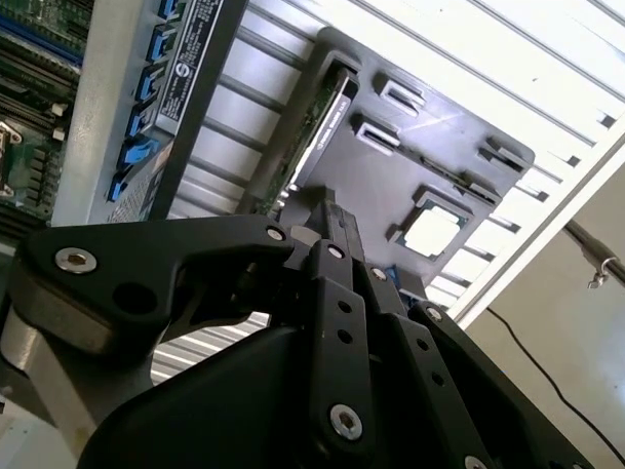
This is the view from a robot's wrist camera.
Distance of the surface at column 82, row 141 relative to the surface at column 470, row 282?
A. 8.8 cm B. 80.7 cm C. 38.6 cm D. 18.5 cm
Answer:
C. 38.6 cm
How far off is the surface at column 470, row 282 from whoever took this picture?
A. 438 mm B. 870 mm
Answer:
A. 438 mm
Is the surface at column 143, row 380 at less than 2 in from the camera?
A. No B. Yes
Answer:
A. No
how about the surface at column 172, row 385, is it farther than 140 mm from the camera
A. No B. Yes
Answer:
A. No
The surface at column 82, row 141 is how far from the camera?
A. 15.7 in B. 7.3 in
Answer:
B. 7.3 in
